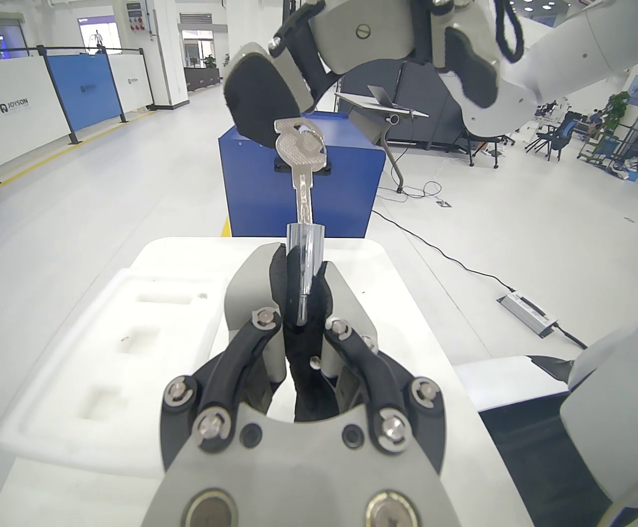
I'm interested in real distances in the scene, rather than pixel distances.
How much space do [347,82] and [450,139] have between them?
202.5 centimetres

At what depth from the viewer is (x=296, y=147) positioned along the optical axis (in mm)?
126

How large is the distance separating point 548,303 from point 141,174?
3562mm

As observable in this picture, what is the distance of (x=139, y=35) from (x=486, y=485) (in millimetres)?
6720

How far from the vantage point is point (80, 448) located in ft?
0.747

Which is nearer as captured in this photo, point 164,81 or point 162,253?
point 162,253

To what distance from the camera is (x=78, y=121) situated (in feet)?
10.345

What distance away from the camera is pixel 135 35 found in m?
3.956

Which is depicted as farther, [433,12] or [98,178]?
[98,178]

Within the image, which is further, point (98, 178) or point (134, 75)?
point (134, 75)

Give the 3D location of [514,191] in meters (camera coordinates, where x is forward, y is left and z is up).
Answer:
(2.843, -2.612, 0.951)

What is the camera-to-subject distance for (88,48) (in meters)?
3.099

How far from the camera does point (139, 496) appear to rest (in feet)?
0.750

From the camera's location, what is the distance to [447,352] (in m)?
1.116

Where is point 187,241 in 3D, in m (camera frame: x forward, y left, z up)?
(0.590, 0.294, 0.065)

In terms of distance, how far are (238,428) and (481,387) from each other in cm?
78.5

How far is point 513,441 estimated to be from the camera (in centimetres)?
55.6

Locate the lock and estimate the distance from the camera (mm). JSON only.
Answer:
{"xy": [305, 242], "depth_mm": 111}
